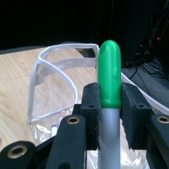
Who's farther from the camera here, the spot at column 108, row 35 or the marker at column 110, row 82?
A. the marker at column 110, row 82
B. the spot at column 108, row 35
B. the spot at column 108, row 35
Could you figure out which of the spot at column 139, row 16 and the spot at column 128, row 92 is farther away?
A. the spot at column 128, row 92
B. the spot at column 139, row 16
B. the spot at column 139, row 16
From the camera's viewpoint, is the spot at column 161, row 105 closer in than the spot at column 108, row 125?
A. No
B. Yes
A. No
